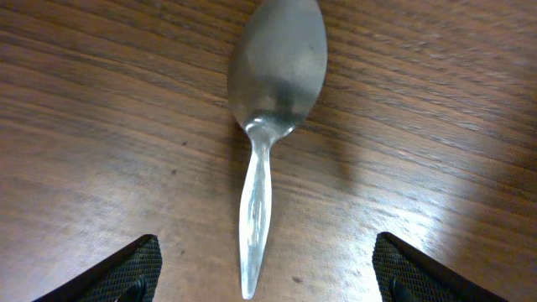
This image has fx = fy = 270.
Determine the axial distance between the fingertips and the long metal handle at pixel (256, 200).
1.2 cm.
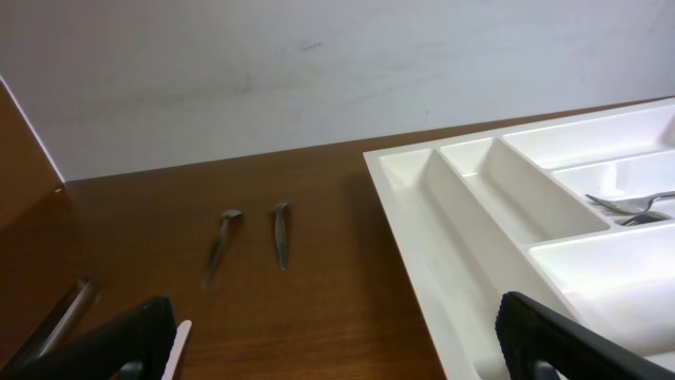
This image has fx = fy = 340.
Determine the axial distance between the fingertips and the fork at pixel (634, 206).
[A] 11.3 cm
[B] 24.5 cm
[B] 24.5 cm
